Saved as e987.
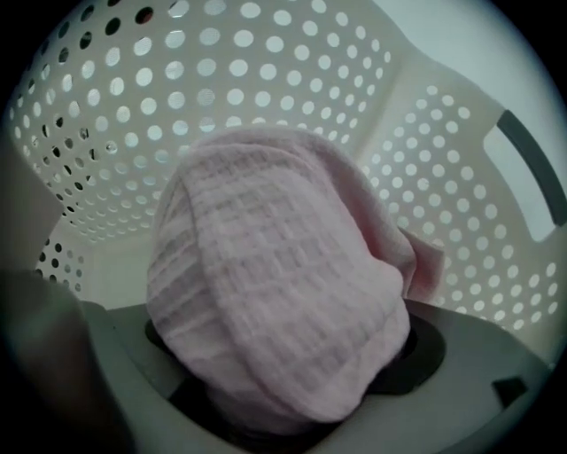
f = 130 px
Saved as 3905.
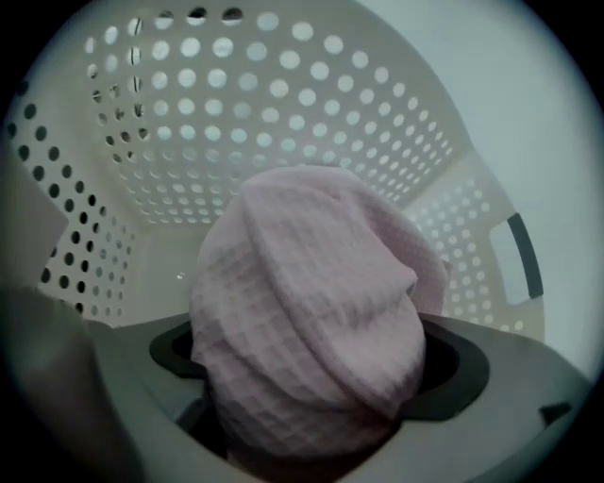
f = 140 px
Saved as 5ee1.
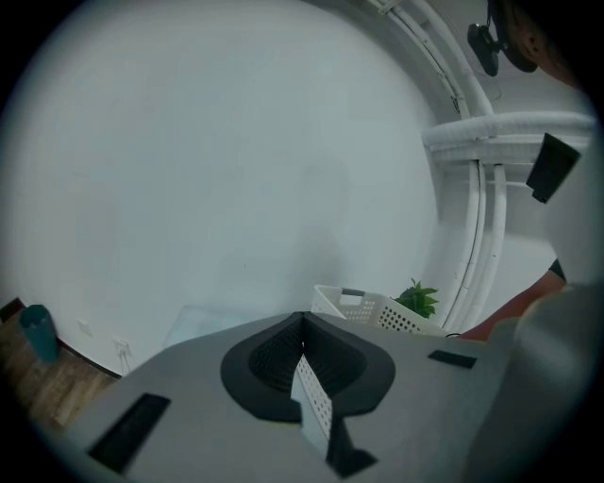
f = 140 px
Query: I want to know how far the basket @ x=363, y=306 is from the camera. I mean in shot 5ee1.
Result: ~38 cm
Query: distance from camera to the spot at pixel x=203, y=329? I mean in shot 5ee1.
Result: ~38 cm
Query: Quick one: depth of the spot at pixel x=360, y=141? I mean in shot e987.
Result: ~31 cm
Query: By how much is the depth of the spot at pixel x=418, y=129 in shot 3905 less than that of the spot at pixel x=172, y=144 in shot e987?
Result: 26 cm
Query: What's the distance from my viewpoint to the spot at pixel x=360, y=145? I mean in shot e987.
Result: ~32 cm
